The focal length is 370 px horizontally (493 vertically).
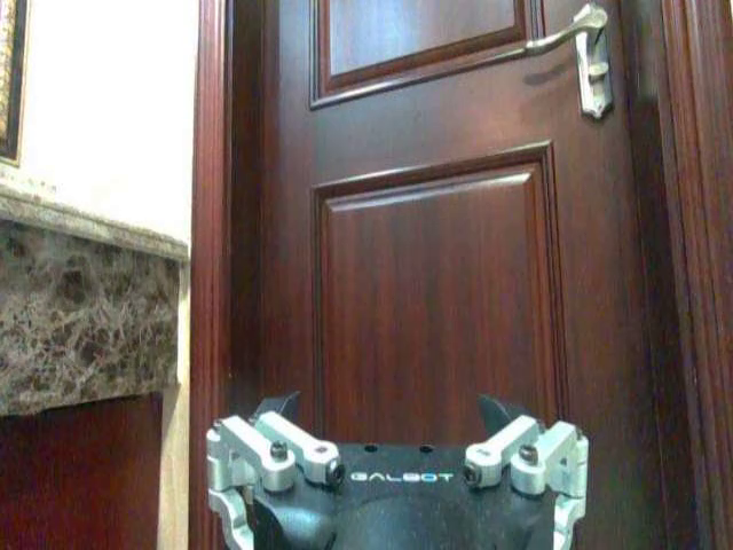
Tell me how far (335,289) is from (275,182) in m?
0.219

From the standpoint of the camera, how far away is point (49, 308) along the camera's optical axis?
489 mm

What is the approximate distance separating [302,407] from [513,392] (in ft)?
1.263

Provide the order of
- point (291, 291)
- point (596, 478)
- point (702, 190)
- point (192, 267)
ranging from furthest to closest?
point (291, 291)
point (192, 267)
point (596, 478)
point (702, 190)

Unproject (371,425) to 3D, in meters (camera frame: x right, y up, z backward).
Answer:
(0.000, -0.204, -0.686)

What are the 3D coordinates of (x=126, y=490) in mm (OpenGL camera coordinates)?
(-414, -271, -626)

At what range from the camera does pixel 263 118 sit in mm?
801

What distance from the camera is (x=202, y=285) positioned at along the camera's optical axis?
0.676 metres

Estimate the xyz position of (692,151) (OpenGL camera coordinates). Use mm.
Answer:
(401, 118, -463)

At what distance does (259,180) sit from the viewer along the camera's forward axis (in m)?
0.778

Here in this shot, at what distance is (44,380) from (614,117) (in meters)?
0.867

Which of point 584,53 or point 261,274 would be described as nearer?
point 584,53

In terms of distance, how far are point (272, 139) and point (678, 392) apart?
761 mm

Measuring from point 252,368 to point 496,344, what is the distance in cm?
45.6

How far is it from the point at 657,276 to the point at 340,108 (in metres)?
0.578

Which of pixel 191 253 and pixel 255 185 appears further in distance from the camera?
pixel 255 185

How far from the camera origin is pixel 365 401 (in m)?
0.693

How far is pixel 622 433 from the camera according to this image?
1.822 feet

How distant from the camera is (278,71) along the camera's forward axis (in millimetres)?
805

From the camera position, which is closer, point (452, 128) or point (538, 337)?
point (538, 337)

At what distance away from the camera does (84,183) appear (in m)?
0.806

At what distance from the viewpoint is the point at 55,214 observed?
1.541 feet

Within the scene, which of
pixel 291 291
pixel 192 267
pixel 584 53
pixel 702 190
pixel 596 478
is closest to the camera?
pixel 702 190
